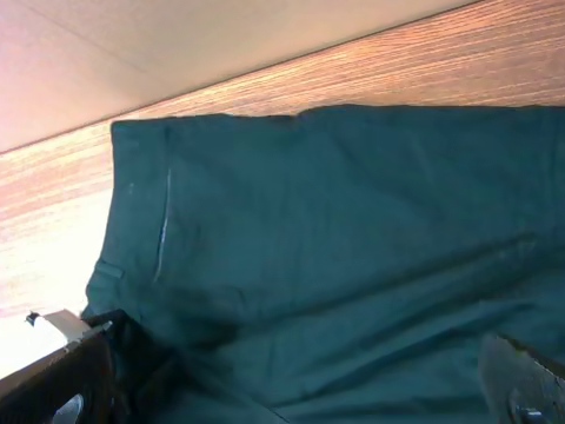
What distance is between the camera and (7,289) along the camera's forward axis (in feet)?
1.820

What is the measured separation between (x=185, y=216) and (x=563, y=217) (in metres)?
0.353

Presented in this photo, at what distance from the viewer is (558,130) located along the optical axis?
0.286 meters

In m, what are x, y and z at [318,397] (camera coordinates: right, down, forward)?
(0.032, 0.165, 0.338)

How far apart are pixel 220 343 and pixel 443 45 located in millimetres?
355

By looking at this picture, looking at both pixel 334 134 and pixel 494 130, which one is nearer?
pixel 494 130

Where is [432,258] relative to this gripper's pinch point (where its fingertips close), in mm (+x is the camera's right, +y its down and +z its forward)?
(121, 5, 219)

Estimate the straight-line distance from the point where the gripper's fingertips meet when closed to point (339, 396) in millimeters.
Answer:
272

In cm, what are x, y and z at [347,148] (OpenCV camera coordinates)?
(6.3, -6.0, 36.0)

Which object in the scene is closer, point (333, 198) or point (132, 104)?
point (333, 198)

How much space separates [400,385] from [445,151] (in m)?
0.204

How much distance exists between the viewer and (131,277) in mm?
444

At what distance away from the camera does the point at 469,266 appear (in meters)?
0.302

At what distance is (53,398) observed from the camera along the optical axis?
7.4 cm

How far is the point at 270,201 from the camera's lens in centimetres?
38.9

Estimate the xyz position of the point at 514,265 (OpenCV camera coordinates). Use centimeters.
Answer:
(18.3, 4.2, 28.9)

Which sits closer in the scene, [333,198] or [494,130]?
[494,130]

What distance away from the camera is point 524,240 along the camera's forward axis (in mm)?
287

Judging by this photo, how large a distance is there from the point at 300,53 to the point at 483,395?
13.81 inches

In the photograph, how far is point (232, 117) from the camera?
0.427 meters

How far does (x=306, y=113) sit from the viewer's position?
38.6cm

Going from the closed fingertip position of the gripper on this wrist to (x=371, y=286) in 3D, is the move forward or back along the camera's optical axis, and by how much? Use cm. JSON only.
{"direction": "forward", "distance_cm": 23.8}

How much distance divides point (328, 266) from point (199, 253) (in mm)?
146

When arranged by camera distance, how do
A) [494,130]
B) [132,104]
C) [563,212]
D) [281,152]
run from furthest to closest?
1. [132,104]
2. [281,152]
3. [494,130]
4. [563,212]

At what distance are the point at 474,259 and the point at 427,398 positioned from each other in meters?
0.120

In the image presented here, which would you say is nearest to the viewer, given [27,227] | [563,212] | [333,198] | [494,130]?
[563,212]

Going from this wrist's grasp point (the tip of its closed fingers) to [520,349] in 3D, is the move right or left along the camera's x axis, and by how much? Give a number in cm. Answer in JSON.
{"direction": "right", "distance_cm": 4.5}
